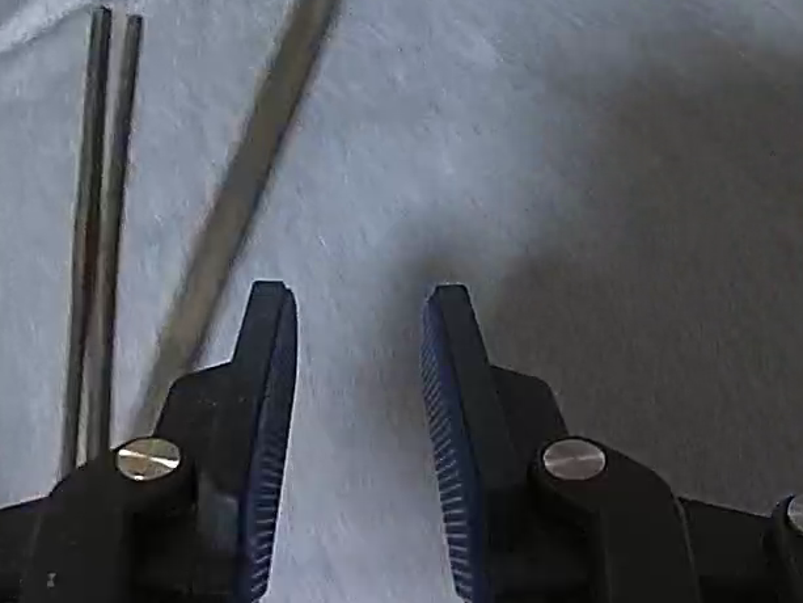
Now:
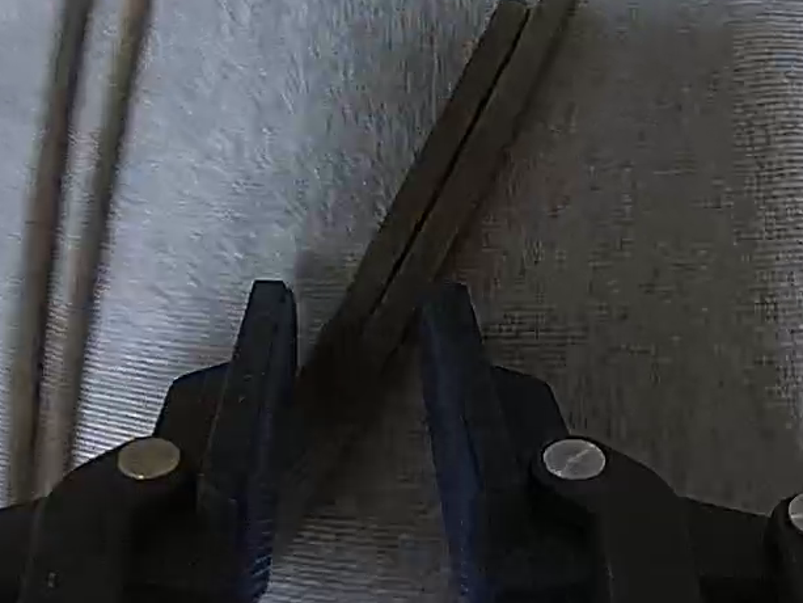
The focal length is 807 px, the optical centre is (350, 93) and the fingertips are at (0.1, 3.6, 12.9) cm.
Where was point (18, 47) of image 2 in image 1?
[68, 83]
